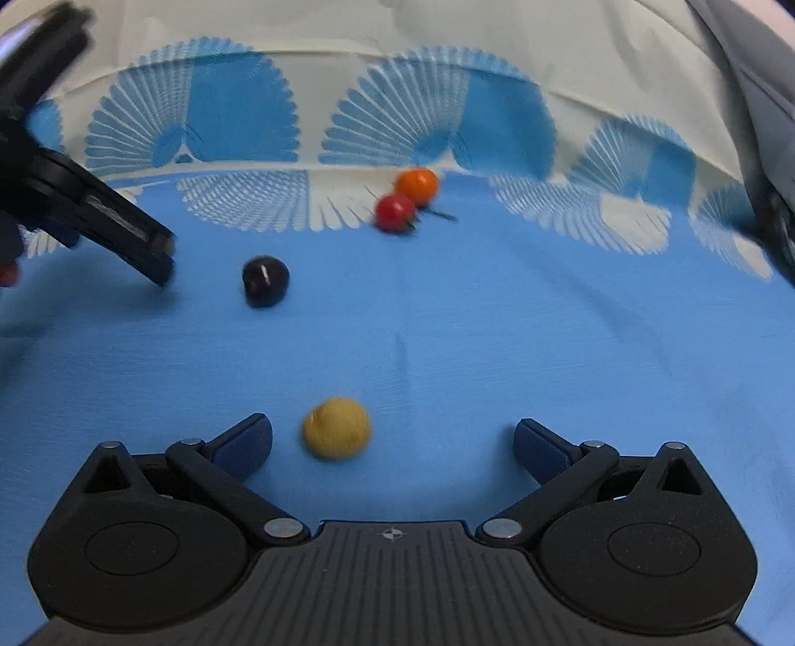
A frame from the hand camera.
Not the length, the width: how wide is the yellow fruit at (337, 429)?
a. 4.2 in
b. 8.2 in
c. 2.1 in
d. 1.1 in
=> d. 1.1 in
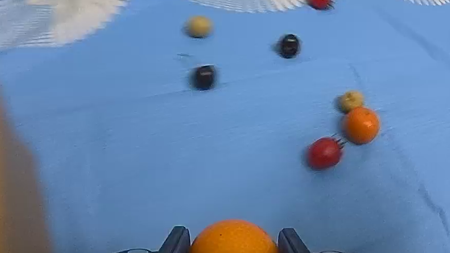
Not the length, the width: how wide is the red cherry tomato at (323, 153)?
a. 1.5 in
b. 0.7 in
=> a. 1.5 in
